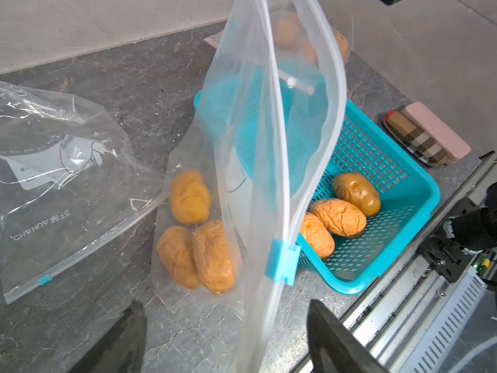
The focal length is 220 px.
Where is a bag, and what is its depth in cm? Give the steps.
Location: (36, 150)
Opposite edges: (7, 83), (91, 252)
Size in pixels = sqrt((91 - 7)^2 + (252 - 83)^2) = 189 px
Physical size: about 30.0 cm
Distance = focal length * physical size / size in pixels = 220 * 30.0 / 189 = 34.9 cm
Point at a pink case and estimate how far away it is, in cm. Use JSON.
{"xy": [456, 148], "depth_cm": 51.6}
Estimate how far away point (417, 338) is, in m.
0.35
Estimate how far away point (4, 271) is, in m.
0.31
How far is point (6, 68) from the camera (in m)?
0.47
